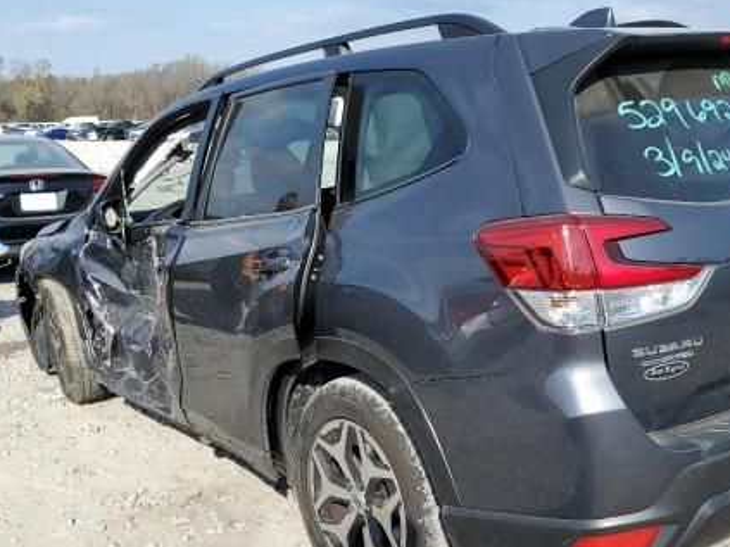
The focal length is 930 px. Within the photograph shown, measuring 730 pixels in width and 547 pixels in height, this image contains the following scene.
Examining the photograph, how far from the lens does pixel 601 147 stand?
2.51 meters

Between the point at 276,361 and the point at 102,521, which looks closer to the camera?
the point at 276,361

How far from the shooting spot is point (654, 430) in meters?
2.39

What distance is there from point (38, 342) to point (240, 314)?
10.3ft

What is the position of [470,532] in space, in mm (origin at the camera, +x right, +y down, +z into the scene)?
(300, 737, 2634)

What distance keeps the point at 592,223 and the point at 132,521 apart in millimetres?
2575

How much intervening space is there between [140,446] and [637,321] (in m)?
3.25

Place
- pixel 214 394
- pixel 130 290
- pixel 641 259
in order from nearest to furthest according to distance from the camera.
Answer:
1. pixel 641 259
2. pixel 214 394
3. pixel 130 290

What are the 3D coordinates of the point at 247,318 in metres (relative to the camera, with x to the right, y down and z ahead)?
(-0.42, 0.16, 3.41)

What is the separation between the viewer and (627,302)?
2350mm

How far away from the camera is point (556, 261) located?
2351mm

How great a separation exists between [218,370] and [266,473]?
0.45 meters

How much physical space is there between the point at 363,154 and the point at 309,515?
128cm

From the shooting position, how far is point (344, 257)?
295 centimetres

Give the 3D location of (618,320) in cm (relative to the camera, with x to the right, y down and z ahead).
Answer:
(65, 12, 234)

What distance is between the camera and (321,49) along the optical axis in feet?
11.7

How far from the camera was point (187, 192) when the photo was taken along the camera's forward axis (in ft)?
13.1

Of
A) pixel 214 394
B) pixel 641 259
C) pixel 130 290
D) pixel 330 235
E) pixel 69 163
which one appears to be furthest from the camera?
pixel 69 163

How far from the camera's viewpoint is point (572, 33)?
263 centimetres

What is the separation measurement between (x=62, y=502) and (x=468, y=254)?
8.64 ft

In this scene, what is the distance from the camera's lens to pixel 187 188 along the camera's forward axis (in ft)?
13.2

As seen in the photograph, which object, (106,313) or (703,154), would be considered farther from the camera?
(106,313)
